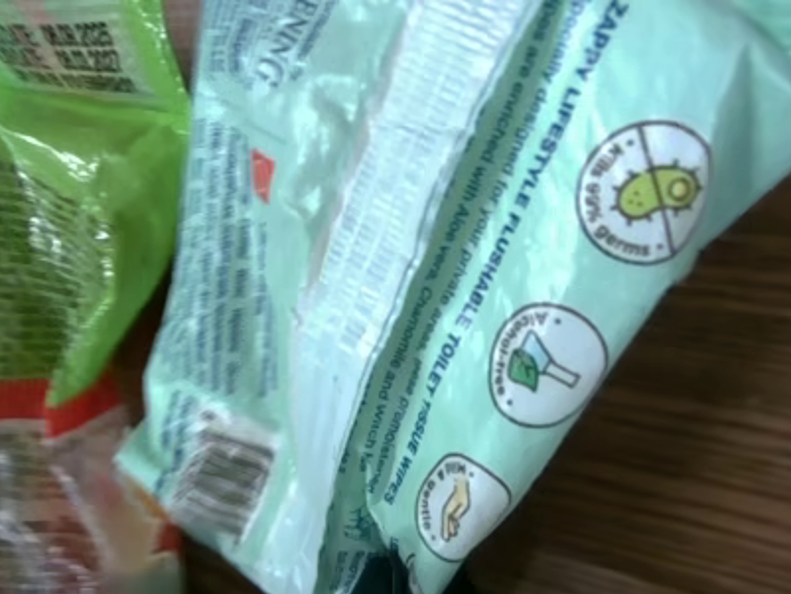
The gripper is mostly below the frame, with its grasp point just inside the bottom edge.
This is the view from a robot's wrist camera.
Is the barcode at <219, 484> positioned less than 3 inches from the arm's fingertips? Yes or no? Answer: Yes.
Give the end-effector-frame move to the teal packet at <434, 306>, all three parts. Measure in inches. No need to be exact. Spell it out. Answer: Zero inches right, then two inches up, then zero inches back.
